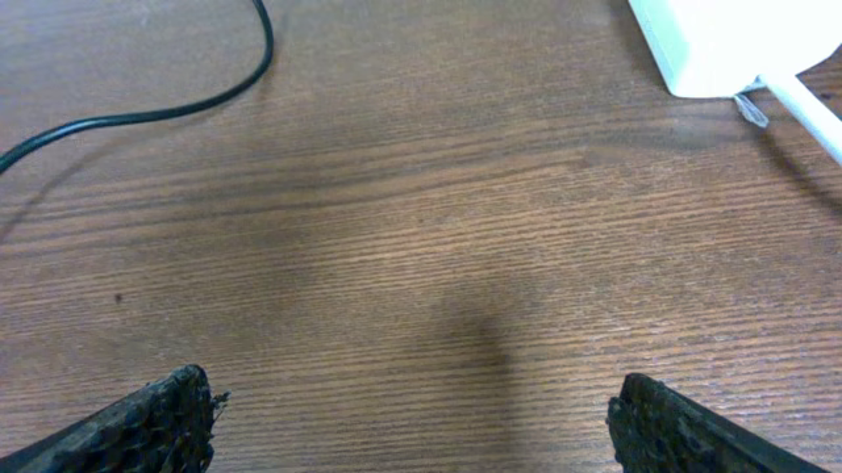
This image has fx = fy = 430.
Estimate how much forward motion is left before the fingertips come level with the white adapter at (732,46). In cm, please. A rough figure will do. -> approximately 10 cm
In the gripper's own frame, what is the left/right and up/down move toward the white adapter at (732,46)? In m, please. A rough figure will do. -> right 0.12 m, up 0.07 m
